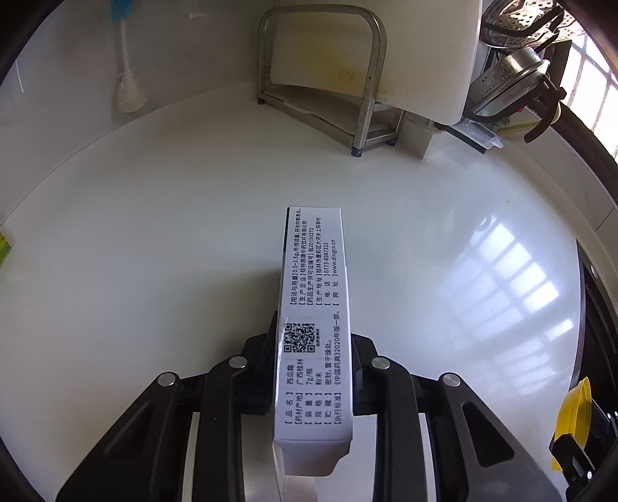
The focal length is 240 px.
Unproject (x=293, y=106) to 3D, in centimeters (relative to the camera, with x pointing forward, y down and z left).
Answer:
(26.7, -20.0, 2.1)

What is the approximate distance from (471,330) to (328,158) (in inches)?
8.25

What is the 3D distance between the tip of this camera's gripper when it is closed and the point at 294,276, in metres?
0.05

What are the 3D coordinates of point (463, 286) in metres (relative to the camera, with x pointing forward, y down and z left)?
(0.159, 0.023, -0.123)

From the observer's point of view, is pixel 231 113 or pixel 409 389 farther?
pixel 231 113

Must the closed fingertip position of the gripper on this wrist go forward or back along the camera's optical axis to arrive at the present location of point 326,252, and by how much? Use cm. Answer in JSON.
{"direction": "back", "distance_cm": 3.4}

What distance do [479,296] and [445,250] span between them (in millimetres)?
50

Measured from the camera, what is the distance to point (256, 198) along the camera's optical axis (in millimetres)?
190

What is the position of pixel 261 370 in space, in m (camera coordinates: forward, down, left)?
(0.078, 0.041, 0.017)

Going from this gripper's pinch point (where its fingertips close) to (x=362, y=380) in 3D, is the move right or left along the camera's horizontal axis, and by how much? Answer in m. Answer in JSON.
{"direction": "right", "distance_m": 0.019}

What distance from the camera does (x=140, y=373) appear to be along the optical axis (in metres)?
0.10

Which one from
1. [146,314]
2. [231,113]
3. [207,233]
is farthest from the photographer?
[231,113]

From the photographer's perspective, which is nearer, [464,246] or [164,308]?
[164,308]

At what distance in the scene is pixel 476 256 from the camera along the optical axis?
0.18 meters

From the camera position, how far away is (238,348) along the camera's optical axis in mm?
123

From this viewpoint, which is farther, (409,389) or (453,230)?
(453,230)

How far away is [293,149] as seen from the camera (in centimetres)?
23.9

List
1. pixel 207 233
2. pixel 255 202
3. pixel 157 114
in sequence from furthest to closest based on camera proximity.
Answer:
pixel 157 114 → pixel 255 202 → pixel 207 233

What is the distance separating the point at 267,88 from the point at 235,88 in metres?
0.05

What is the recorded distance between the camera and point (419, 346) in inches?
5.16

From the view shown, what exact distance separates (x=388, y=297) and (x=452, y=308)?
0.176 feet

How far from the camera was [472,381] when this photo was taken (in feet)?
0.38

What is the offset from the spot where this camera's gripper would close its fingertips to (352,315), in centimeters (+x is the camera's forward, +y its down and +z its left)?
(1.0, 0.0, -2.7)

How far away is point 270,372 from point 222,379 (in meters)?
0.02

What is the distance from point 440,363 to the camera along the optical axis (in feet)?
0.41

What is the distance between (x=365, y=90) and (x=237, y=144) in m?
0.15

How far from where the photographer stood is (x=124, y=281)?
13.6cm
